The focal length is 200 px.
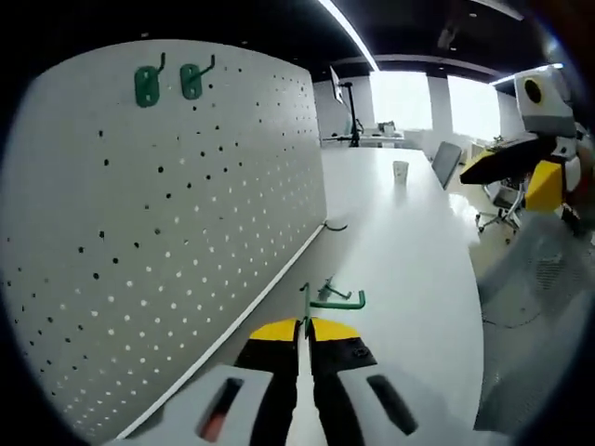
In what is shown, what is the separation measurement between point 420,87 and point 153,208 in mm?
6101

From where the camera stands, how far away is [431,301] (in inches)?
9.24

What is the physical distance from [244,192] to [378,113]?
573.1 cm

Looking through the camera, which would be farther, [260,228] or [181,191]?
[260,228]

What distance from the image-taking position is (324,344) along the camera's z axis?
0.236 feet

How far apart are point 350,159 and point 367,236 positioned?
38.44 inches

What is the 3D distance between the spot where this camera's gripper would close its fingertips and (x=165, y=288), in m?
0.138

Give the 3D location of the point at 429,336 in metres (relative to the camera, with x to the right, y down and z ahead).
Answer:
(0.169, 0.143, 0.186)

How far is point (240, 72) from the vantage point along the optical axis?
186 millimetres

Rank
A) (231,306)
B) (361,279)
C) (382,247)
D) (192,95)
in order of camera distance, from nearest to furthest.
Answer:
(192,95), (231,306), (361,279), (382,247)

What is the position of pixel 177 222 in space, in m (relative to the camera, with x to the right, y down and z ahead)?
(-0.121, -0.005, 0.165)

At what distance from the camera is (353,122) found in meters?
1.887

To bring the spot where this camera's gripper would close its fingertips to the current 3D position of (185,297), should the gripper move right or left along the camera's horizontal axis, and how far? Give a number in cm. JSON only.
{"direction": "left", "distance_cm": 12.3}

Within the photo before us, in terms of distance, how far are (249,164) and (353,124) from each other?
207.0 cm

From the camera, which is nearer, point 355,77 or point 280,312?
point 280,312

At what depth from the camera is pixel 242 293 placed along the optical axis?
0.858 feet

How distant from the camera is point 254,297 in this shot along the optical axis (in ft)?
0.936

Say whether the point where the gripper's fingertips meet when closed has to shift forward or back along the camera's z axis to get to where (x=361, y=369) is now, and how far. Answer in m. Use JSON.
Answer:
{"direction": "back", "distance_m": 0.072}

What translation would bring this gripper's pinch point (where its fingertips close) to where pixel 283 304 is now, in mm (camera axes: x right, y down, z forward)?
(-25, 68, 162)

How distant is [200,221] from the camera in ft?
0.625

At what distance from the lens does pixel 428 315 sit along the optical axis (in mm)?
217

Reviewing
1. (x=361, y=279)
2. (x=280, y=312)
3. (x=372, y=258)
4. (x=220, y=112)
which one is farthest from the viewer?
(x=372, y=258)

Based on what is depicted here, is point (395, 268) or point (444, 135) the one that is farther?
point (444, 135)

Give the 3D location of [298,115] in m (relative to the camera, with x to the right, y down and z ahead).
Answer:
(-0.003, -0.205, 0.321)

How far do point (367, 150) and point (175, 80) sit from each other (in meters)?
1.734

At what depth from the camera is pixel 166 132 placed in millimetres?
135

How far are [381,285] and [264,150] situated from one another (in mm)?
272
